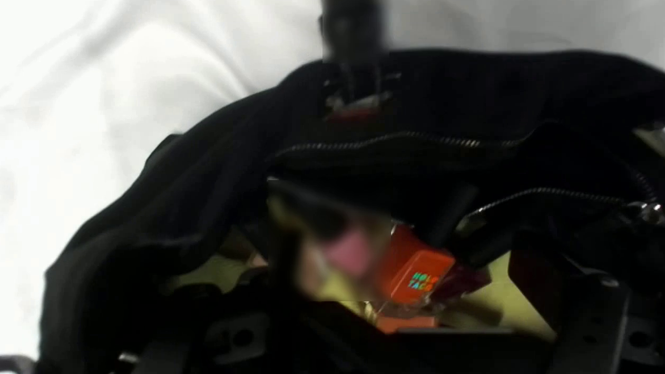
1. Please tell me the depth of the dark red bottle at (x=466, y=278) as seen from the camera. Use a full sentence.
The camera is separated from the dark red bottle at (x=466, y=278) by 20.1 centimeters.
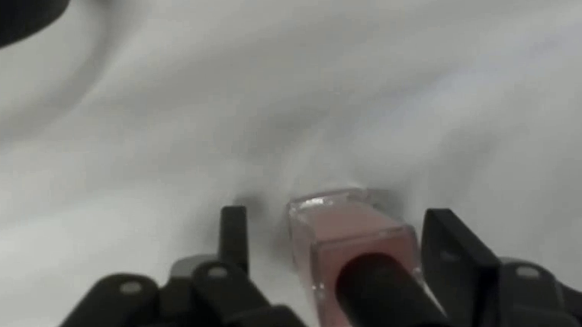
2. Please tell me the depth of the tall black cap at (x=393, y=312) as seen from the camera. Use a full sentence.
The camera is separated from the tall black cap at (x=393, y=312) by 12.8 centimeters.
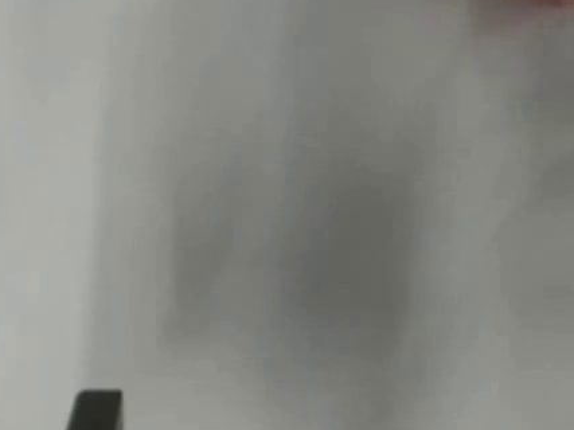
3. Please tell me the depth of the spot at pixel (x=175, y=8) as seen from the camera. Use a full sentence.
The camera is separated from the spot at pixel (x=175, y=8) by 18.8 centimeters.
